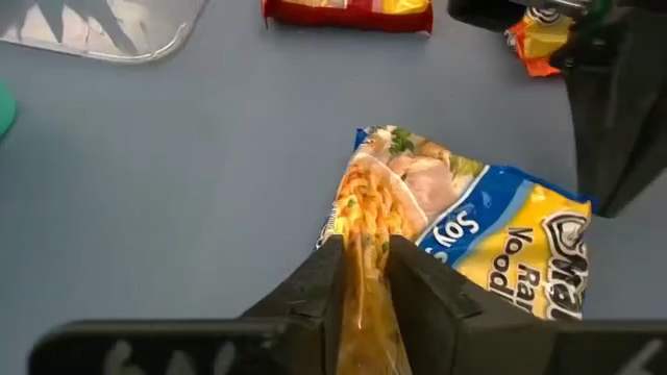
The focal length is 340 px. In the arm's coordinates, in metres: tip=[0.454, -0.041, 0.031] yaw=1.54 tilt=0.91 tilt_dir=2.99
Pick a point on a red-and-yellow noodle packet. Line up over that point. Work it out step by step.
Red-and-yellow noodle packet: pixel (394, 16)
Where the gripper would land: (367, 249)
Offset right in the picture ≈ 0.026 m
Offset up in the picture ≈ 0.155 m
Picture right, in the arm's axes = (cos(yaw), sin(yaw)) = (cos(1.54), sin(1.54)) = (0.031, 1.000)
Picture up, in the arm's axes = (-sin(yaw), cos(yaw)) = (-1.000, 0.031)
Move = offset right × picture right + offset up × picture up = 0.026 × (0.031, 1.000) + 0.155 × (-1.000, 0.031) = (-0.154, 0.031) m
Goal = tip + move = (0.454, -0.041) + (-0.154, 0.031) = (0.300, -0.010) m
Distance to move = √((-0.154)² + 0.031²) = 0.157 m
Lined up before moving (within 0.02 m)? 0.157 ≥ 0.02, so no
